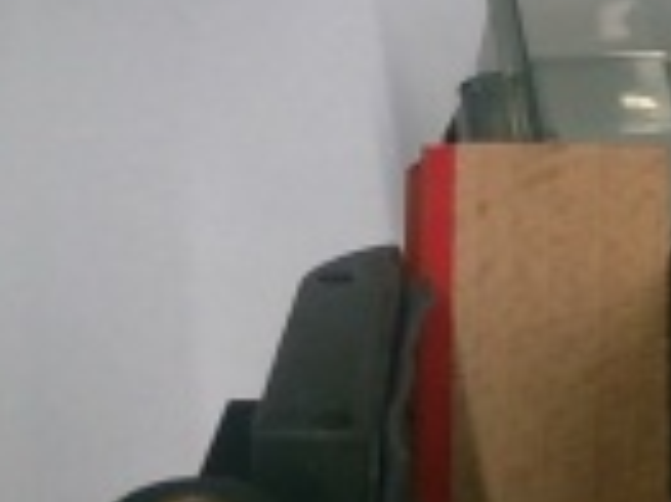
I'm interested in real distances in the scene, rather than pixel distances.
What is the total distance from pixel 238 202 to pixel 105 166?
0.029m

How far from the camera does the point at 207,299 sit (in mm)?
229

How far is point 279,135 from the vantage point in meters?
0.246

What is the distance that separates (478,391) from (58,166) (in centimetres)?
17.2

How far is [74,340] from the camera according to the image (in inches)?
8.83

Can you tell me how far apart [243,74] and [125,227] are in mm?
45

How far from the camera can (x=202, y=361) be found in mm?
223

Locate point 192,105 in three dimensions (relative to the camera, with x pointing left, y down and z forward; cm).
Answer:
(3.1, -3.2, 24.8)

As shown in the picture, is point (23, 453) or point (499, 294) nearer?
point (499, 294)

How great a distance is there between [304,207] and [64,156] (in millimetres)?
52

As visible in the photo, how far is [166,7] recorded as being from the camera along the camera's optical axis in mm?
259

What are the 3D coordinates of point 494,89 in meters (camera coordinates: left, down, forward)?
(-0.031, -0.031, 0.213)

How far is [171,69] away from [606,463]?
7.31 inches

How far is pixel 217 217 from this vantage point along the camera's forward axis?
0.778 ft

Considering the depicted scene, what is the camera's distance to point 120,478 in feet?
0.699

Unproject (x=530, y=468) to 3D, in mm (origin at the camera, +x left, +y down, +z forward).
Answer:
(-15, 17, 86)

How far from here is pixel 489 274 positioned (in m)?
0.086

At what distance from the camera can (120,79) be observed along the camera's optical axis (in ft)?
0.821
